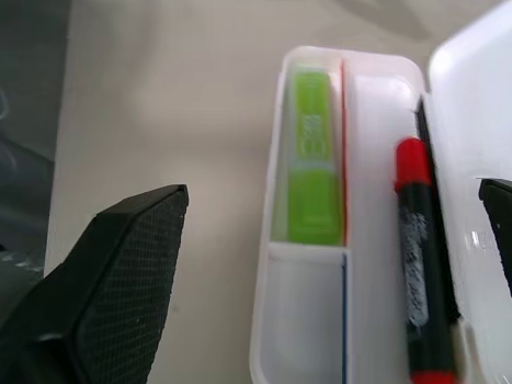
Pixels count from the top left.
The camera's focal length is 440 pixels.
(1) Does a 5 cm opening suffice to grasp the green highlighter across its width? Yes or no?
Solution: Yes.
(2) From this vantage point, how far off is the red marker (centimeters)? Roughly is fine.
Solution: 17 cm.
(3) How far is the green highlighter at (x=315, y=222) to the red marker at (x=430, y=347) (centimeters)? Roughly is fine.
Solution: 7 cm.
